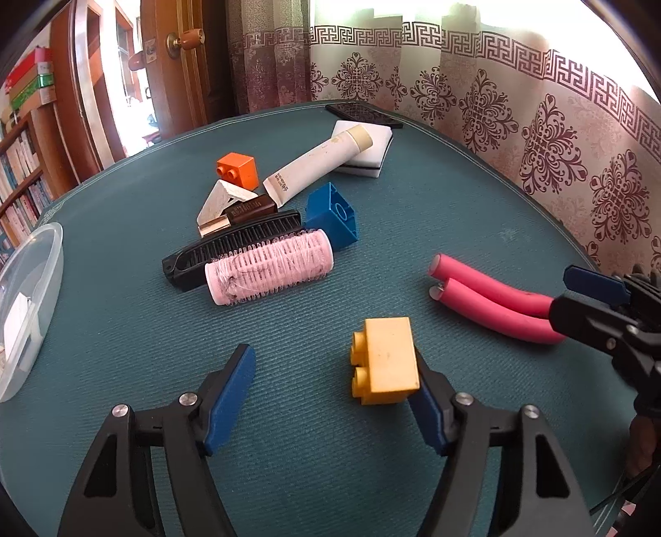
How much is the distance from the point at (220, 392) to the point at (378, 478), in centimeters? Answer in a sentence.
The point at (378, 478) lies at a distance from the point at (220, 392) of about 7.8 centimeters.

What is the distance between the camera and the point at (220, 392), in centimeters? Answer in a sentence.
The point at (220, 392) lies at roughly 7.8 centimeters from the camera.

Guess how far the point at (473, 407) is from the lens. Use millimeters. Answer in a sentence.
The estimated depth of the point at (473, 407) from the camera is 66 millimeters.

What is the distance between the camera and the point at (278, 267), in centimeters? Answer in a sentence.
The range from the camera to the point at (278, 267) is 13.4 centimeters.

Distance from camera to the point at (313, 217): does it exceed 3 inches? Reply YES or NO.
YES.

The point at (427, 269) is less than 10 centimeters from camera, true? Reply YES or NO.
NO.

